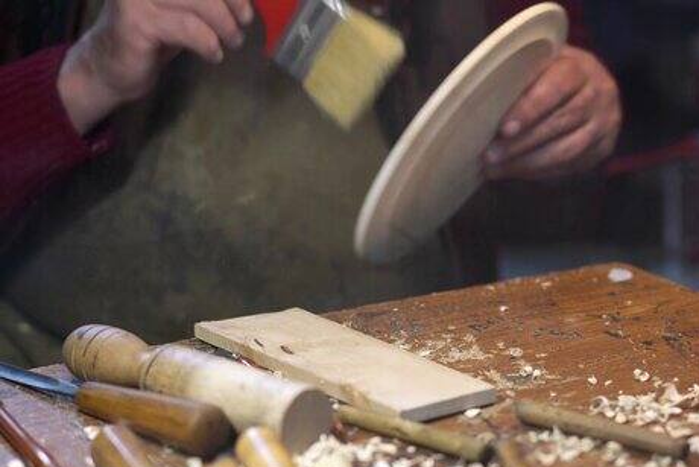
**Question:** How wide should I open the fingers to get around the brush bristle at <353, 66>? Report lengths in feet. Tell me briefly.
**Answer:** Roughly 0.2 feet.

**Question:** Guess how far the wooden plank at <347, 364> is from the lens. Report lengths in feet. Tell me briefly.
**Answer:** Estimated at 4.8 feet.

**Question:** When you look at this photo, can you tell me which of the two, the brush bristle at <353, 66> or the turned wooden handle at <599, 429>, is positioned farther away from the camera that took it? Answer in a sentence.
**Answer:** I'd go with the brush bristle.

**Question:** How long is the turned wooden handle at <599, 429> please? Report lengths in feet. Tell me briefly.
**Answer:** Maybe 0.4 feet.

